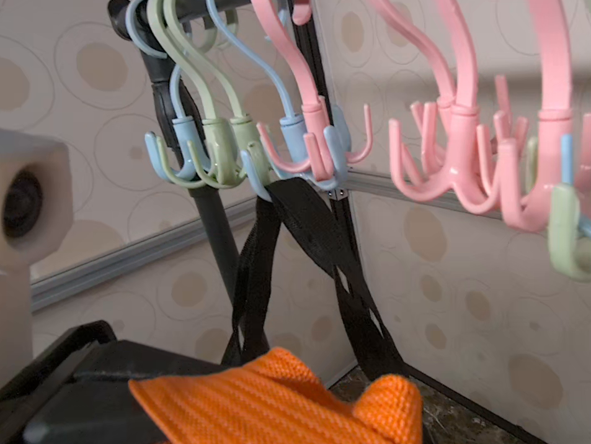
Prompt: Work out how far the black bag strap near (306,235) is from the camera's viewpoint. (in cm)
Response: 28.0 cm.

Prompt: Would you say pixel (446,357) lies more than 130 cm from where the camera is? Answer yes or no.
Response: No.

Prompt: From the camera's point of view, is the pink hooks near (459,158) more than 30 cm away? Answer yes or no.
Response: No.

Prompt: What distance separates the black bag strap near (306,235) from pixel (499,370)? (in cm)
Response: 61.5 cm.

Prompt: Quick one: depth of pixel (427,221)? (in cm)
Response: 72.7 cm.

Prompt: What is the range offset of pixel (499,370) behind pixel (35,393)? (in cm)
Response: 54.3 cm.

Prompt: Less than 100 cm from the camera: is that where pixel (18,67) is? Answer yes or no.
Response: Yes.

